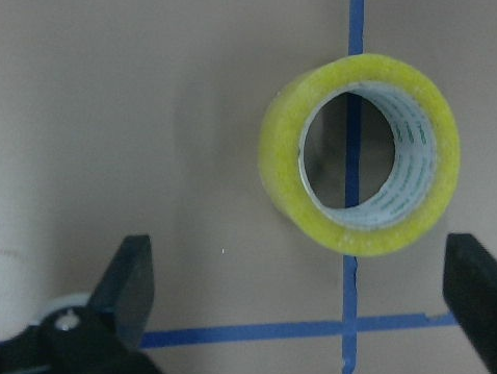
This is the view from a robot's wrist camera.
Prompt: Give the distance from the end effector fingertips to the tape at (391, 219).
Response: 13.1 centimetres

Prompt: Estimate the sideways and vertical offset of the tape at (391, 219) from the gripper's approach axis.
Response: right by 5.9 centimetres; down by 3.6 centimetres

